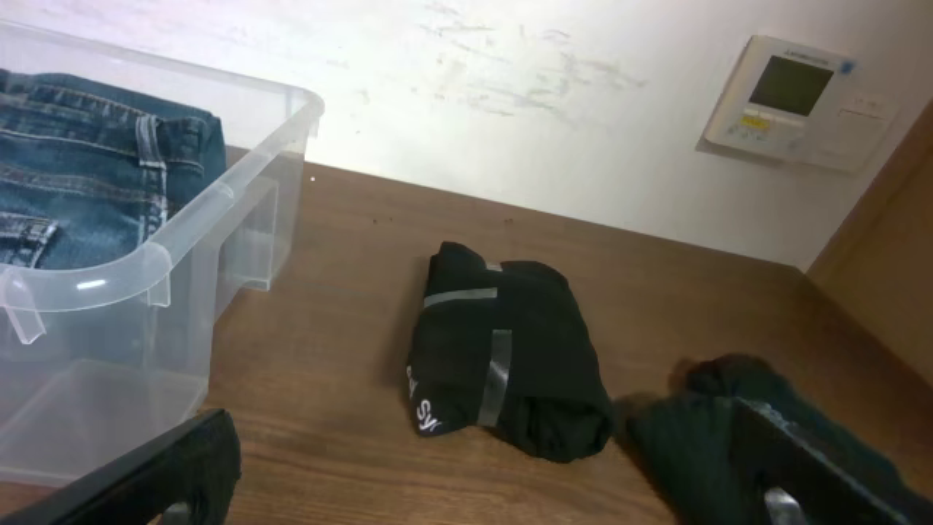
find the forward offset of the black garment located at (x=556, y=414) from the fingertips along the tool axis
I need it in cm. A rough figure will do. 15
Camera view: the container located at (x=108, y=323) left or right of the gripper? left
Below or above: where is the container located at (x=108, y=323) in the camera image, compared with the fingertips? above
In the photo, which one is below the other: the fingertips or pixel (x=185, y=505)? pixel (x=185, y=505)
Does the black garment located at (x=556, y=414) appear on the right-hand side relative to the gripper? yep
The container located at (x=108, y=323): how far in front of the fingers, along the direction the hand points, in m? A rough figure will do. 0.08
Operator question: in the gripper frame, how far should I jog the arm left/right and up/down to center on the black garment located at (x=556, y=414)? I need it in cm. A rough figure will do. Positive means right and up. [6, -13]
